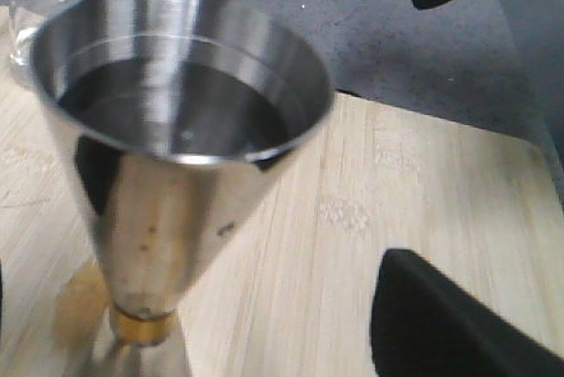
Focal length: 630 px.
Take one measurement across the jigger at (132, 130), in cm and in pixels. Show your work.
Real span ≈ 4.3 cm
Opposite edges: (32, 57), (247, 214)
Apparent span = √((247 - 32)² + (214 - 57)²) = 266 px
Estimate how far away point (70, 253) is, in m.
0.202
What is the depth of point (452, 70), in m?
0.378
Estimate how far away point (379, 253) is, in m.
0.227
